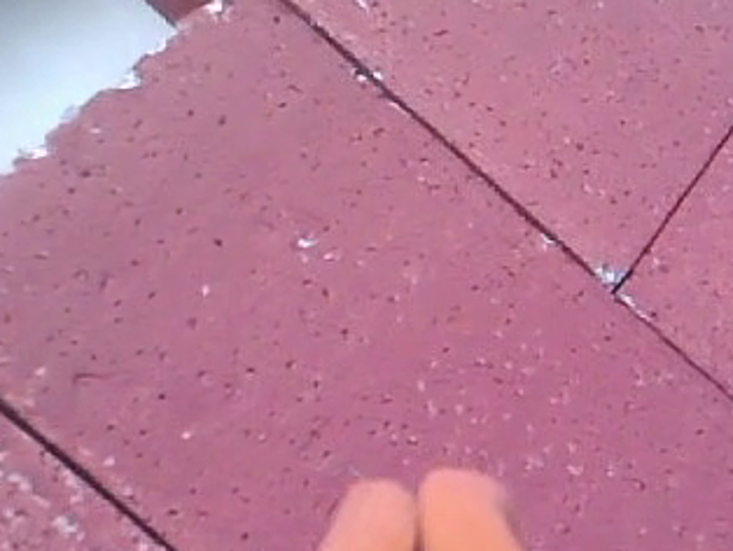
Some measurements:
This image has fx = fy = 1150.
closer to viewer the middle-row brick at 388,356 vs point 699,155 = middle-row brick at 388,356
viewer distance to point 24,68 (centimetres) = 32.0
depth at point 64,400 (centimetres) = 24.5
further back: point 101,43 or point 75,365 = point 101,43
point 421,71 camera distance (centimetres) = 30.0
point-to-point distance point 75,365–point 699,155 (centimetres) = 17.8
point 675,59 camera range (centimetres) = 32.8
